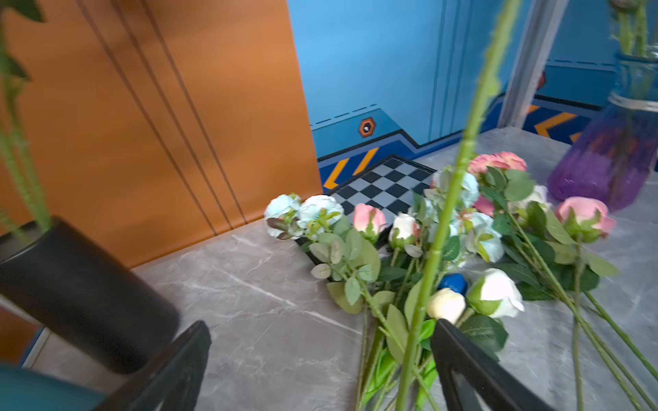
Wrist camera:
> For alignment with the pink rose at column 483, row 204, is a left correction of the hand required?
No
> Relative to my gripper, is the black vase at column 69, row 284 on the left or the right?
left
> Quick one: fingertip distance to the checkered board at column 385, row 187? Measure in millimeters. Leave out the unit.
414
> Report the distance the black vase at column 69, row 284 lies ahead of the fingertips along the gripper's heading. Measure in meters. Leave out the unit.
0.118
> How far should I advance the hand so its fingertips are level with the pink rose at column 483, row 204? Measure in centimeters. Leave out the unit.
27.3
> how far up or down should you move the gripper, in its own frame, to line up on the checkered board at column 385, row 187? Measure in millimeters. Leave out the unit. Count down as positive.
104
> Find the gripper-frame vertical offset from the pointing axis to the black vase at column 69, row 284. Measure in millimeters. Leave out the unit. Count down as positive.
96
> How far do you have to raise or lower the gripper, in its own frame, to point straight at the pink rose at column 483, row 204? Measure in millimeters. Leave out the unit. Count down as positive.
87
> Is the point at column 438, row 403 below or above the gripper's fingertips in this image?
Below
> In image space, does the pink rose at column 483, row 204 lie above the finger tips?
Yes
